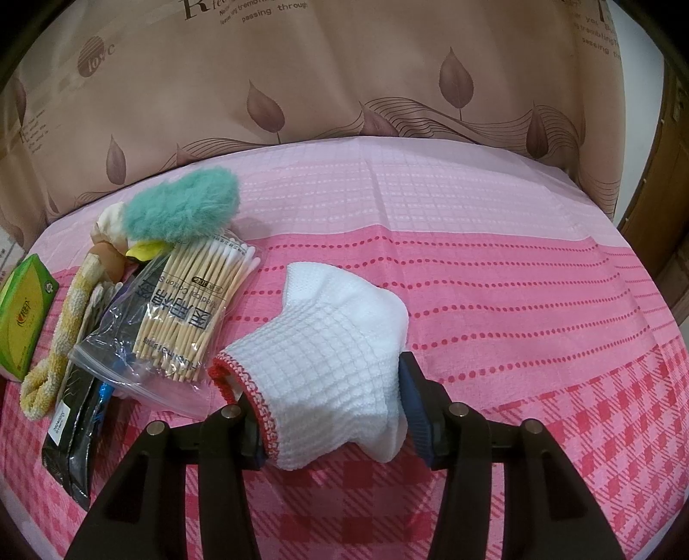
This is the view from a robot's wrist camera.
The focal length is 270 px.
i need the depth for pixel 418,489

8.4 cm

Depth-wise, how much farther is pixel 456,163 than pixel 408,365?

16.6 cm

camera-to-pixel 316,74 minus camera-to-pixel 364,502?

15.5 cm

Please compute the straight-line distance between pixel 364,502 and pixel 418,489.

2.3 cm

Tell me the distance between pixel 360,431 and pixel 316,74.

34.6 cm

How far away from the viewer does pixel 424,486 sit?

8.5 cm

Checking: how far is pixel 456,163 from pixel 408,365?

26.6 cm

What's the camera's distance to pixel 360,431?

9.1 cm

